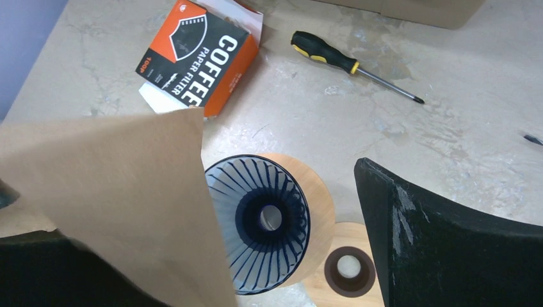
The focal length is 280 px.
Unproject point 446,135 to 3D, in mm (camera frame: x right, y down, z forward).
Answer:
(221, -28, 358)

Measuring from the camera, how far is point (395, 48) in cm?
38.5

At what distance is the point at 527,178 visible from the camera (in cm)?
33.3

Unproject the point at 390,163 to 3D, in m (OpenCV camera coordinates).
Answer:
(0.152, 0.008, 0.368)

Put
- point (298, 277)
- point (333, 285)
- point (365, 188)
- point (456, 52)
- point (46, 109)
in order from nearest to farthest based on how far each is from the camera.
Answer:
point (365, 188)
point (298, 277)
point (333, 285)
point (456, 52)
point (46, 109)

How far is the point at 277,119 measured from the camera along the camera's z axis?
1.340 feet

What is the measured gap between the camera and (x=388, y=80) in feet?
1.253

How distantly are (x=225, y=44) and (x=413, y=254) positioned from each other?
369 millimetres

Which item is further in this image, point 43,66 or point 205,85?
point 43,66

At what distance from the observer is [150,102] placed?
410 mm

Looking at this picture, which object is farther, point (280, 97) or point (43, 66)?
point (43, 66)

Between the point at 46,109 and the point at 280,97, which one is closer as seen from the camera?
the point at 280,97

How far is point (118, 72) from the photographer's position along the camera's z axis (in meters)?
0.478

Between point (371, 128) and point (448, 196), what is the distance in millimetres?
128

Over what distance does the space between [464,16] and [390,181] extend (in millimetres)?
344

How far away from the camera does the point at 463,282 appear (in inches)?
2.43

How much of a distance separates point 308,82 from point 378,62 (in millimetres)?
101

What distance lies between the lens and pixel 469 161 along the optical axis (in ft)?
1.144

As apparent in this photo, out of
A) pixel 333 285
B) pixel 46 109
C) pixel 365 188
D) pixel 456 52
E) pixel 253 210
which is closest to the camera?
pixel 365 188

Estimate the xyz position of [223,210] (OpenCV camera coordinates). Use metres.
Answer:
(-0.045, 0.045, 0.236)

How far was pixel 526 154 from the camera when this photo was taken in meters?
0.336

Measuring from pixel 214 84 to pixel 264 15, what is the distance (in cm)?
14.9

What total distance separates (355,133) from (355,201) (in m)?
0.092
